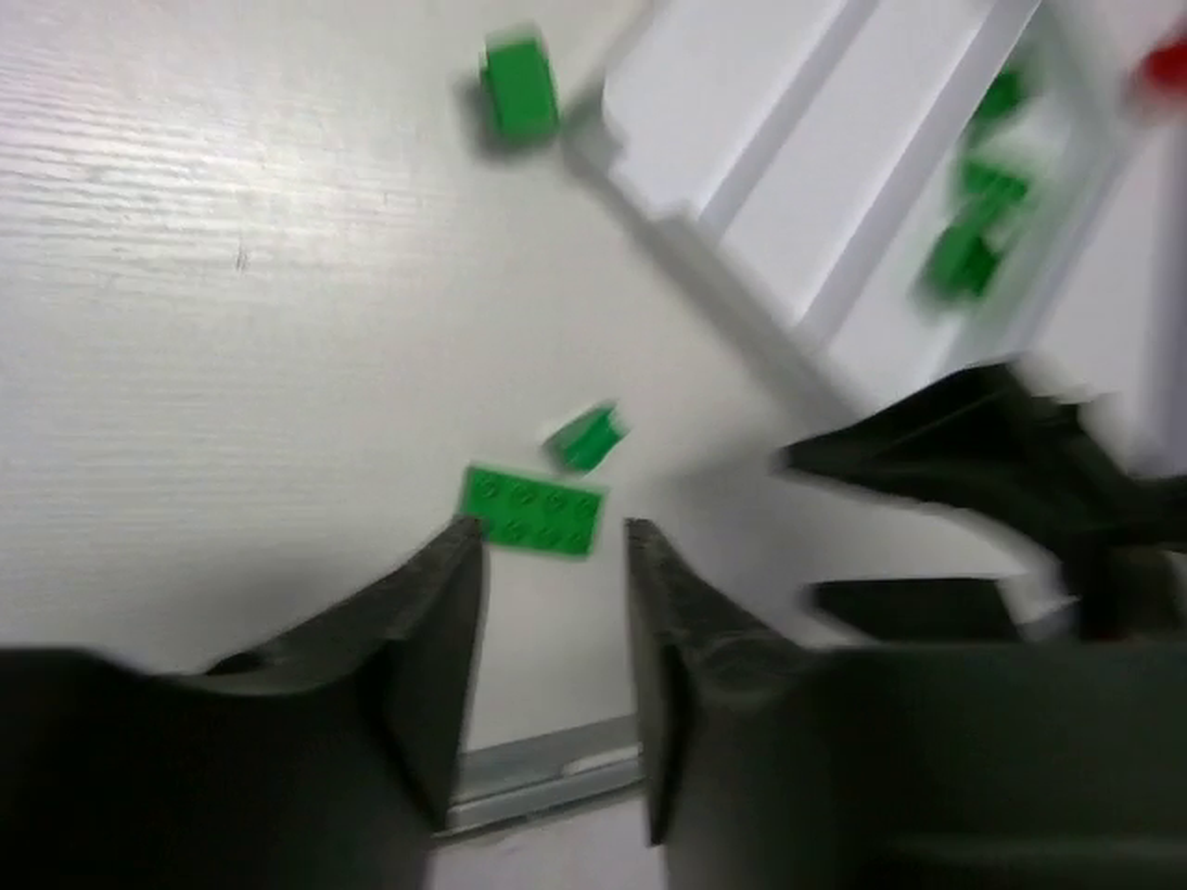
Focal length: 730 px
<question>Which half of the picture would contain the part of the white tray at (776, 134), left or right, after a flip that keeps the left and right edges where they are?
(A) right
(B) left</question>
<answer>A</answer>
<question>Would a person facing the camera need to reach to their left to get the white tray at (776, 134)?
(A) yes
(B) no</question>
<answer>A</answer>
